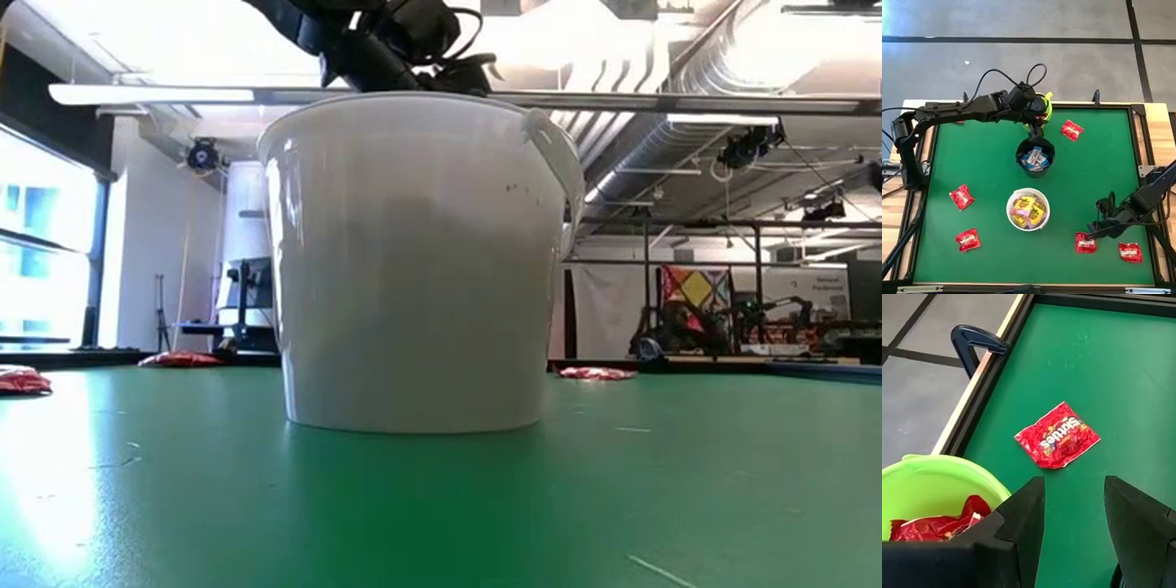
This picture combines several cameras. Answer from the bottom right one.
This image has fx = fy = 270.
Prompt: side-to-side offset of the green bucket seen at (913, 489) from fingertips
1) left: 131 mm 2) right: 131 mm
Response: 1

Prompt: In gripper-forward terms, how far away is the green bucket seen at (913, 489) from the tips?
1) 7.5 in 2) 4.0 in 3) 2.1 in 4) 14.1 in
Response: 2

